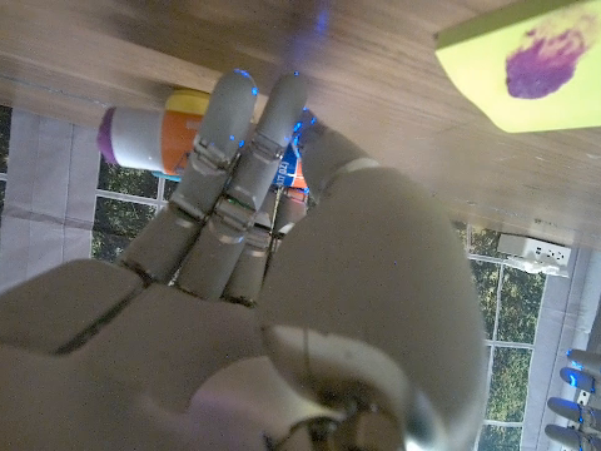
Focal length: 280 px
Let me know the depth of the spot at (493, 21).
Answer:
approx. 83 millimetres
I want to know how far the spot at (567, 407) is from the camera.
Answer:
approx. 273 millimetres
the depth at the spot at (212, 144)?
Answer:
approx. 92 millimetres
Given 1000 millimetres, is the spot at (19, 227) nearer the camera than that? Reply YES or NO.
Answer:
YES
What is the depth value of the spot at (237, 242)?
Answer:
approx. 103 millimetres
